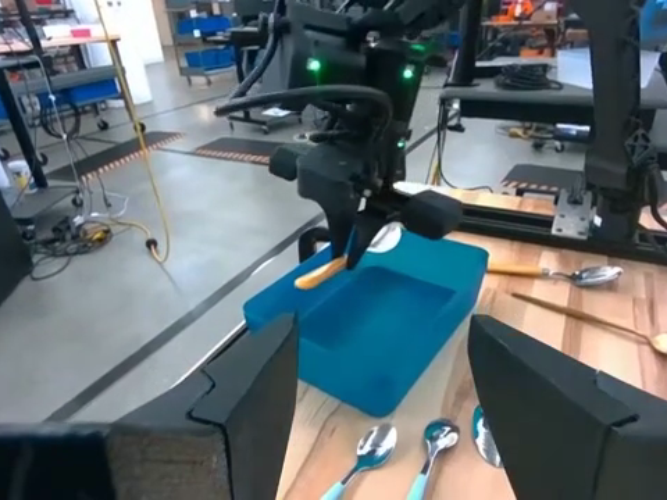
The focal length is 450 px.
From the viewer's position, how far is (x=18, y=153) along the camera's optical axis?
3527 mm

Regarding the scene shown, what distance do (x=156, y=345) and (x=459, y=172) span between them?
7.758ft

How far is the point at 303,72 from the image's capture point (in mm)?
330

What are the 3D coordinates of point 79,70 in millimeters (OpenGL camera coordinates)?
(-2382, 1691, -4266)

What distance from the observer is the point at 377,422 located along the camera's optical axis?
1.364 ft

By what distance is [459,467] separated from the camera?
1.214 feet

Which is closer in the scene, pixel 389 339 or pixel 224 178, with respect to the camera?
pixel 389 339

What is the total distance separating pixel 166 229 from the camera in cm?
279.7

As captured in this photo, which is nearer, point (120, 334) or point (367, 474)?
point (367, 474)

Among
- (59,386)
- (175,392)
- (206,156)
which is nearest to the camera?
(175,392)

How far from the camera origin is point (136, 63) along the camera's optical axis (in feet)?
17.74

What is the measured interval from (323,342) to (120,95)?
5.03 metres

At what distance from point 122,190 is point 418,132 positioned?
8.729 feet

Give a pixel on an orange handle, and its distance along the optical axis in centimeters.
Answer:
(321, 272), 43.6 centimeters

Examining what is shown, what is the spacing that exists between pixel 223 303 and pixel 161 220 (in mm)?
1146

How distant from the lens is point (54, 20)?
177.06 inches

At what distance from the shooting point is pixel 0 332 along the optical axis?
6.603 ft

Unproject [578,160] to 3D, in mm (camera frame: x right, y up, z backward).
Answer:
(1862, 680, -3357)

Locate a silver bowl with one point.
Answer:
[385,238]
